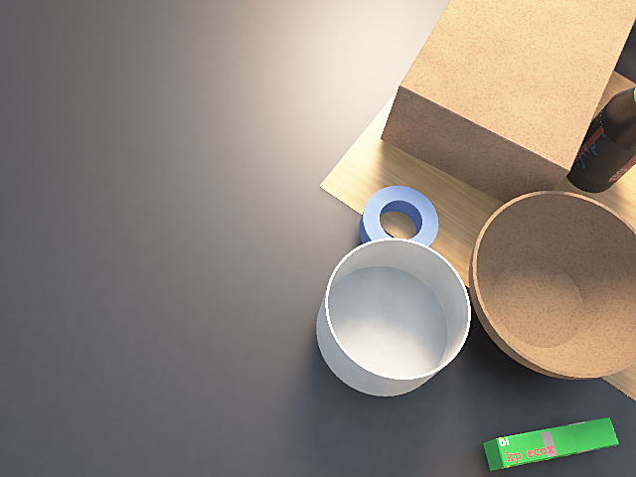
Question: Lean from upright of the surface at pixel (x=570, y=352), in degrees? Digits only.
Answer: 47

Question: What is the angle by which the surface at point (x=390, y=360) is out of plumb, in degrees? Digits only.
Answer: 90

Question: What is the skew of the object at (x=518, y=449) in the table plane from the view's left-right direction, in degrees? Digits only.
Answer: 11

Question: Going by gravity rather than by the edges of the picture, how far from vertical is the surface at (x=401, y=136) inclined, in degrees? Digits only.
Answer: 0

